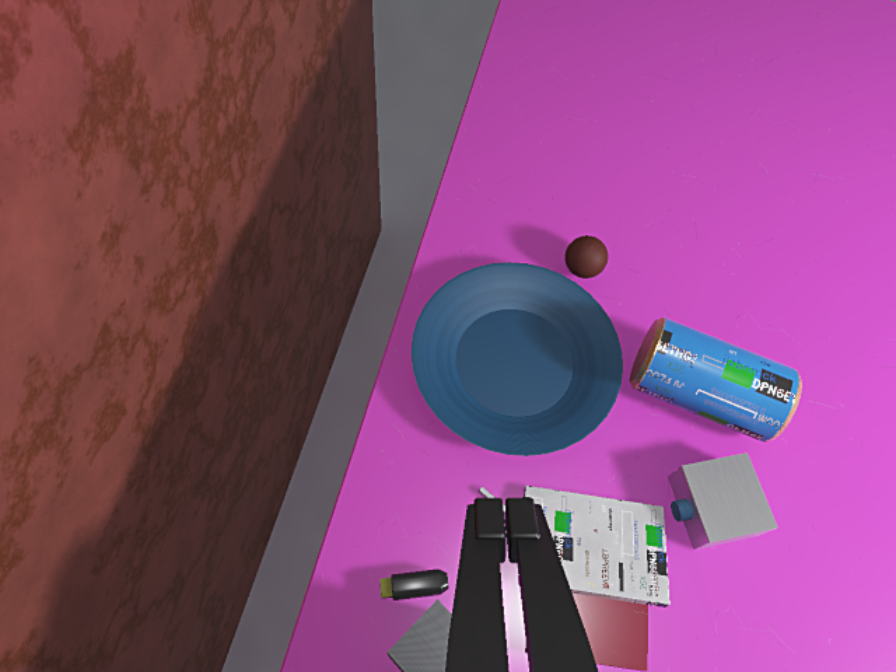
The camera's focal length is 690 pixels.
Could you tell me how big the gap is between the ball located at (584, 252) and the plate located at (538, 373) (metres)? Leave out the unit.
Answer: 0.011
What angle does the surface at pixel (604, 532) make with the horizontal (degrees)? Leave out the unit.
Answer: 10
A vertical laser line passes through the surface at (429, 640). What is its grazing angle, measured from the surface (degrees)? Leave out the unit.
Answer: 90
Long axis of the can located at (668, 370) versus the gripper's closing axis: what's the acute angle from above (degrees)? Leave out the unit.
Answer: 23
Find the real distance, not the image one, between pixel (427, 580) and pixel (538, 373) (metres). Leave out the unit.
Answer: 0.200
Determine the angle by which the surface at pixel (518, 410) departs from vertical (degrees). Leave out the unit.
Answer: 87
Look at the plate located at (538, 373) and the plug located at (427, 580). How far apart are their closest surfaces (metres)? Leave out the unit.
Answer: 0.098
